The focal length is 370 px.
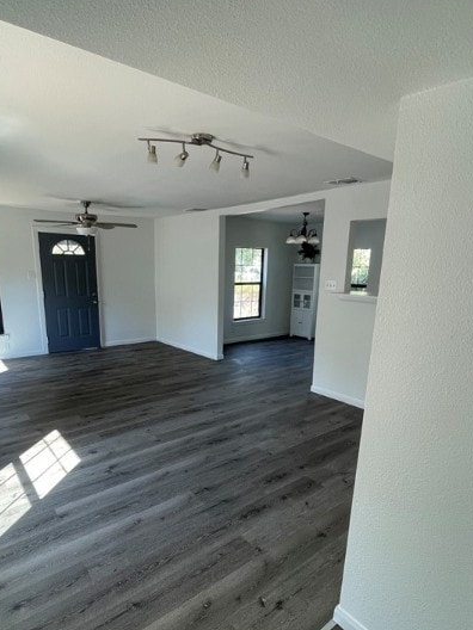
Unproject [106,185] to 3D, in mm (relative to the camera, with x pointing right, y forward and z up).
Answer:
(-1422, 4154, 1377)

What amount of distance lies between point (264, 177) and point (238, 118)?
148cm

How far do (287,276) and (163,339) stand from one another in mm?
2995

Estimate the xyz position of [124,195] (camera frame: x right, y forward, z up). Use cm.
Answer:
(-139, 470, 144)

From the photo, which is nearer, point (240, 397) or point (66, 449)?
point (66, 449)

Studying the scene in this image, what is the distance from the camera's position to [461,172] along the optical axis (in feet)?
3.92

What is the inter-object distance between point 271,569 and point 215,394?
2.72 meters

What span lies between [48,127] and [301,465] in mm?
2984

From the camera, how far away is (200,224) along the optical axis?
246 inches

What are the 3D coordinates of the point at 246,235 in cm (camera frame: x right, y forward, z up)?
(17, 744, 148)

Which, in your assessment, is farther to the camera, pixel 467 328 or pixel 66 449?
pixel 66 449

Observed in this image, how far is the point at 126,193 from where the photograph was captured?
4624mm

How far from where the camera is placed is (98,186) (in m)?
4.22

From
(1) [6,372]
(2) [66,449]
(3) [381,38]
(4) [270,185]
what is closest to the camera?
(3) [381,38]

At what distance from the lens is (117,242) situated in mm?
6832

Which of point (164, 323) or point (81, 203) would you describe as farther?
point (164, 323)

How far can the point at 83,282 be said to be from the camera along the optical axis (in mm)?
6526

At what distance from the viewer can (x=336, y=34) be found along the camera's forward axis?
3.42 feet

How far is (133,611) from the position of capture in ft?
5.17

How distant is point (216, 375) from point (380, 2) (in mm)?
4698

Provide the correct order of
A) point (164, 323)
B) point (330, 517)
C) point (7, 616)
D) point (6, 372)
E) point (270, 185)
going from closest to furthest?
point (7, 616)
point (330, 517)
point (270, 185)
point (6, 372)
point (164, 323)

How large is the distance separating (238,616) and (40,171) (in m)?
3.81

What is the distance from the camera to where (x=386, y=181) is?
152 inches
